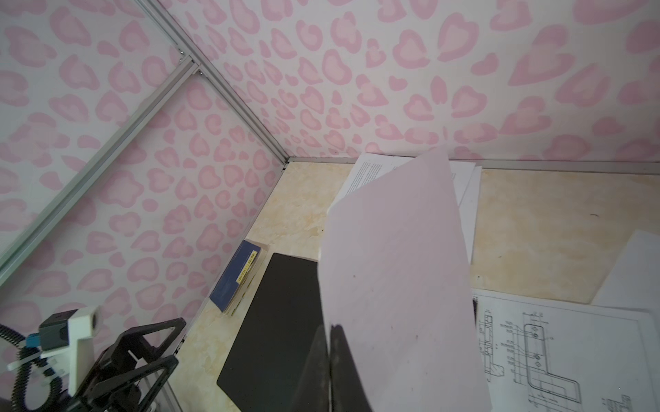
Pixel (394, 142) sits 23.0 inches from the camera.
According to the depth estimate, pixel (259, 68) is 23.5 inches from the camera.
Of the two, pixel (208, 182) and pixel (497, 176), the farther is pixel (208, 182).
